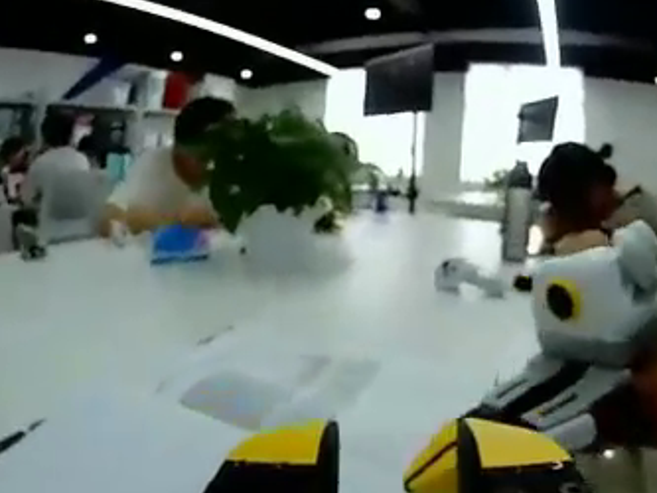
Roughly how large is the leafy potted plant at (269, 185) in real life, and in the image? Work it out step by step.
Physical span ≈ 25.3 cm
Edges: (233, 232), (318, 123)
Apparent span = sqrt((318 - 233)^2 + (232 - 123)^2) = 138 px
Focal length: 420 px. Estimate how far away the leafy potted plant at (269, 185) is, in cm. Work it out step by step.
Depth = focal length * physical span / apparent span = 420 * 25.3 / 138 = 77.0 cm
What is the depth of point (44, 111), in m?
3.46
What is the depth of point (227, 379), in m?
0.35
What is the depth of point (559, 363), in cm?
24.1
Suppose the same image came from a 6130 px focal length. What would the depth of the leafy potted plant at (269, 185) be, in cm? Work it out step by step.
Depth = focal length * physical span / apparent span = 6130 * 25.3 / 138 = 1123.8 cm
